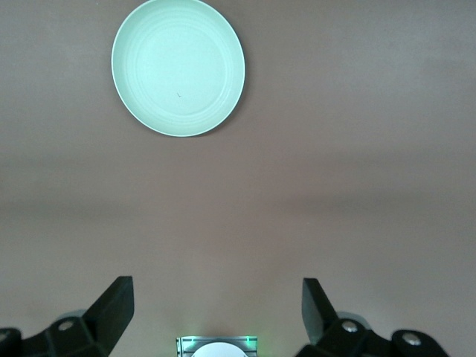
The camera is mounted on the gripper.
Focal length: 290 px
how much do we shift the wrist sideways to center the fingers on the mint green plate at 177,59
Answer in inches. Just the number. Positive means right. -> -3.8
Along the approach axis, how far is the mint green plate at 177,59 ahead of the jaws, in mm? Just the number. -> 370
